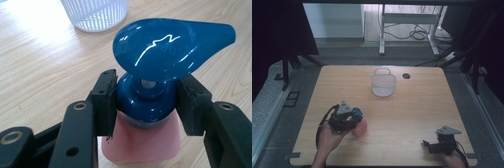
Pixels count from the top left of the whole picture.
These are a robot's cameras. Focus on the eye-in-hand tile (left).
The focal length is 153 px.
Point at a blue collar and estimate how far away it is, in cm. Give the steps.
Location: (144, 101)
Endpoints: (117, 94), (174, 104)
Apparent size = sqrt((174 - 117)^2 + (104 - 94)^2) = 58 px
Actual size: about 3.7 cm
Depth = focal length * actual size / apparent size = 153 * 3.7 / 58 = 9.8 cm
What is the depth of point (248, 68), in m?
0.275
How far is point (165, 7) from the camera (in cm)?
36.3
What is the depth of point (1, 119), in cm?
21.7
